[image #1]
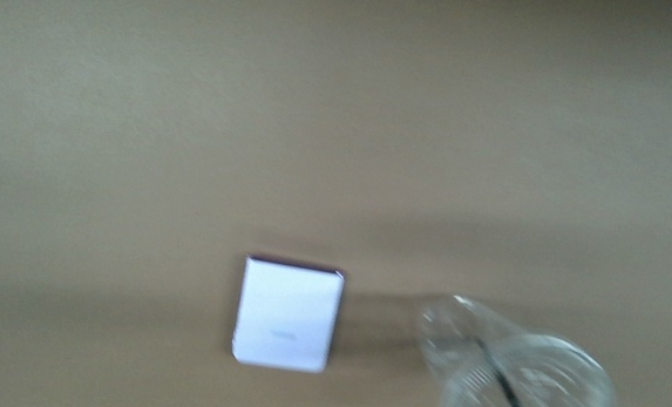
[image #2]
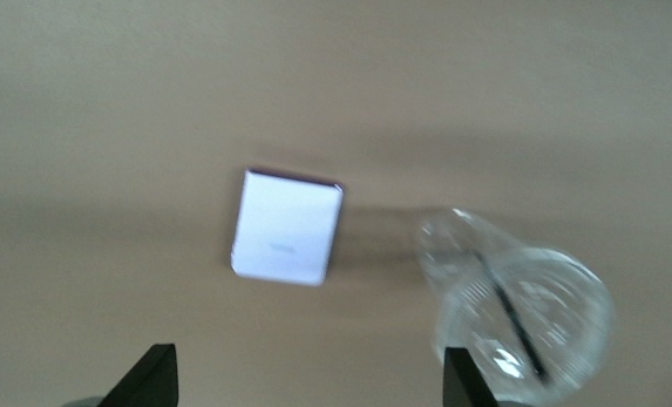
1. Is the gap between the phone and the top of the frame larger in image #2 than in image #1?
No.
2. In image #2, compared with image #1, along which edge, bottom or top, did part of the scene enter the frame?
Bottom.
